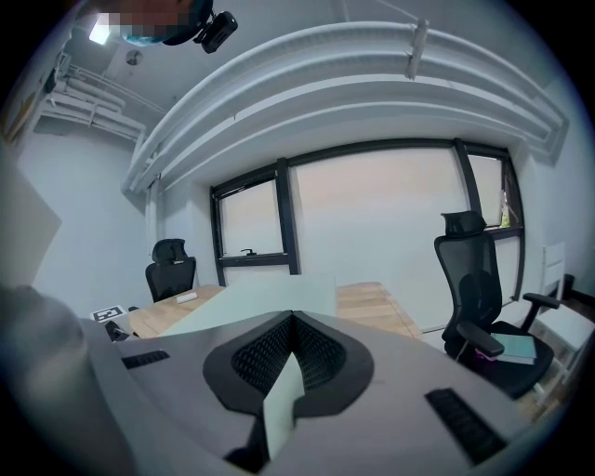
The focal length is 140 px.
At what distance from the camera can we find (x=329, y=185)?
1.06 metres

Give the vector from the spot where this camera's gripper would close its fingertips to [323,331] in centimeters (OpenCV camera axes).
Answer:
(2.3, 0.1, -3.1)

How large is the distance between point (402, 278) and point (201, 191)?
77.95 inches

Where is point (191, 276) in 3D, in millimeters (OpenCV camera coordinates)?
(-897, 308, 1038)

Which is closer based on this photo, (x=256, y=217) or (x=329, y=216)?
(x=329, y=216)

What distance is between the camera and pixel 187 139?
801 millimetres

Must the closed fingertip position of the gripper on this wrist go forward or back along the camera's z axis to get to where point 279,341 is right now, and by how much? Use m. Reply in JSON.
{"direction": "back", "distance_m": 0.019}

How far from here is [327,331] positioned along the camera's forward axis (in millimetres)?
75

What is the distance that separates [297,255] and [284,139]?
86.8 centimetres

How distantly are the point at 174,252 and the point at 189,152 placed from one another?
90.0 cm

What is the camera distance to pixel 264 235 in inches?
49.30

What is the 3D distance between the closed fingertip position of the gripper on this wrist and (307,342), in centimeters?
3.1

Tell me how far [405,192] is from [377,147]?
414mm

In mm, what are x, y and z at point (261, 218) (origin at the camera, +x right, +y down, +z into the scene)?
(-306, -205, 1250)

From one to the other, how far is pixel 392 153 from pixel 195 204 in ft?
5.92

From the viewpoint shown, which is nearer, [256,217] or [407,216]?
[407,216]

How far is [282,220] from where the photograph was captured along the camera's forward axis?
1137 mm

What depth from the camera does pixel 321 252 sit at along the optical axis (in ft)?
3.61

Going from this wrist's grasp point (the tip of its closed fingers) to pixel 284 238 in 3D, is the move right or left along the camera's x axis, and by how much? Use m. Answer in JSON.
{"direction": "left", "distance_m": 0.086}

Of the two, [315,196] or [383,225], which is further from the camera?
[315,196]

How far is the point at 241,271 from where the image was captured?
1336 mm

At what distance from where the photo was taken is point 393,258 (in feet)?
3.03

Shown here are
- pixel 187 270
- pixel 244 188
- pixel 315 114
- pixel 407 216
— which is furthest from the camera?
pixel 244 188

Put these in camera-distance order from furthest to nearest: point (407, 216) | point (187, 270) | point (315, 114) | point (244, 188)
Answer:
point (244, 188) > point (187, 270) > point (407, 216) > point (315, 114)

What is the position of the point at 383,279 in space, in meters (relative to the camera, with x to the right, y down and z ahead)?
(0.663, 0.291, 0.949)

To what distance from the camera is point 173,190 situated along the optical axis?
1281 mm

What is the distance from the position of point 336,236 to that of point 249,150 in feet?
3.06
